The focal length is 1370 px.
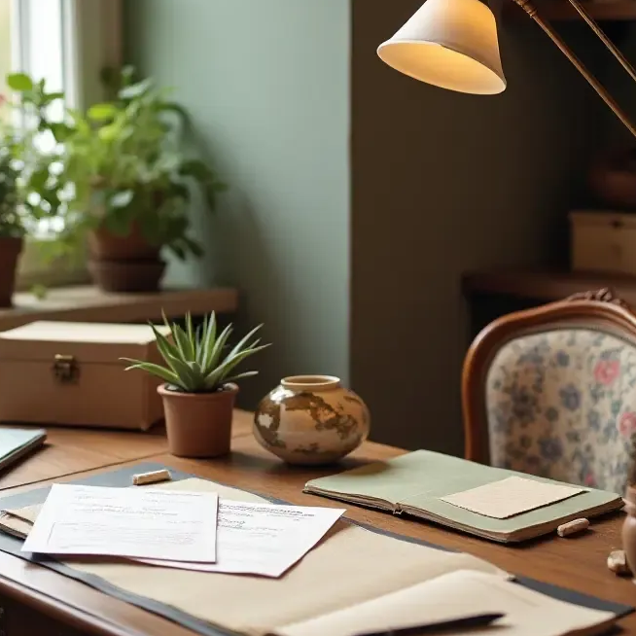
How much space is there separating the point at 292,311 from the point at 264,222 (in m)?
0.21

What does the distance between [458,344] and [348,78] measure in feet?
2.21

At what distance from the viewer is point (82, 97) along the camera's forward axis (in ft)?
10.4

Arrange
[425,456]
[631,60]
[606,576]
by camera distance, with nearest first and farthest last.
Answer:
[606,576] < [425,456] < [631,60]

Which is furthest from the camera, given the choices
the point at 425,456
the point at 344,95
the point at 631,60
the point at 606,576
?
the point at 631,60

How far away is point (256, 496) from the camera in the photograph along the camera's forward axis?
1900mm

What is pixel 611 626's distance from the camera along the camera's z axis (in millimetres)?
1466

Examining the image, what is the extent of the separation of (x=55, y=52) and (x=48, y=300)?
2.11ft

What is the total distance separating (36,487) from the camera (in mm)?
1983

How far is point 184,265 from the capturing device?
3.16 meters

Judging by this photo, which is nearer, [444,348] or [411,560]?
[411,560]

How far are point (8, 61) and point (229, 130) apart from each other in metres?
0.55

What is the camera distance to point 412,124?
287cm

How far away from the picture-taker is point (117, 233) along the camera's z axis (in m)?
2.91

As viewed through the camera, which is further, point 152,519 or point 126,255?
point 126,255

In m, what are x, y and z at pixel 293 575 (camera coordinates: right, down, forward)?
(-0.03, 0.30, 1.60)

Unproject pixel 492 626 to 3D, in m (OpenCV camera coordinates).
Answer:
(0.18, 0.32, 1.44)

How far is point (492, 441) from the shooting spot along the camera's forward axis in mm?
2390

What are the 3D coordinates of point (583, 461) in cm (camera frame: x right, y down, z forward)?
(44, 24, 228)

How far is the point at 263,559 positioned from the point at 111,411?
0.78m

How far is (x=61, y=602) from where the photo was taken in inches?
60.4

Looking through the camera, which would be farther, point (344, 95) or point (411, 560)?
point (344, 95)

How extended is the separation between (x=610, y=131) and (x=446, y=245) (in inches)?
23.7
